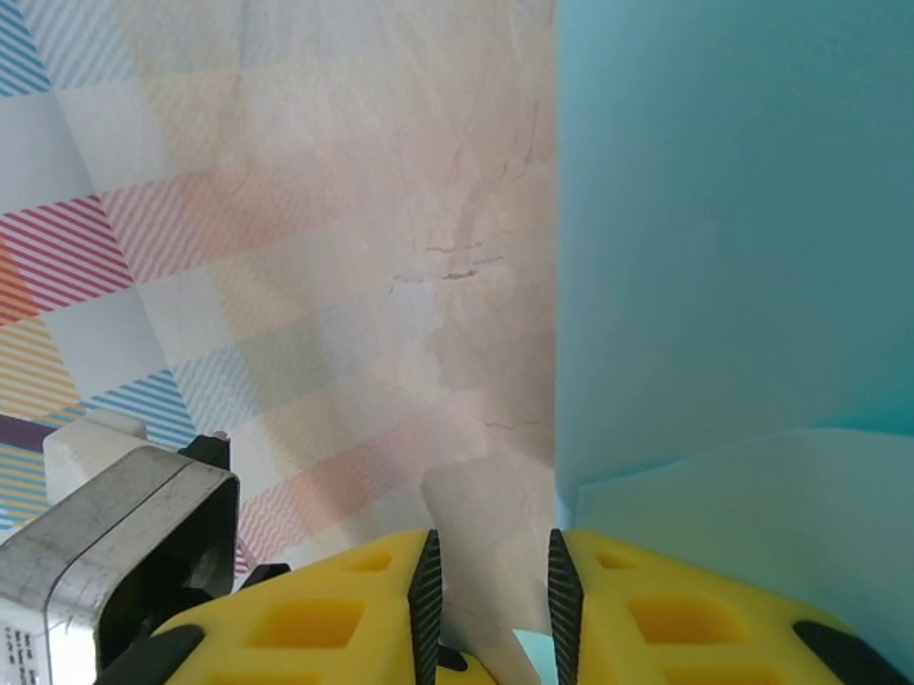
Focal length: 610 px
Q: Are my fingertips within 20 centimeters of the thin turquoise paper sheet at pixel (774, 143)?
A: yep
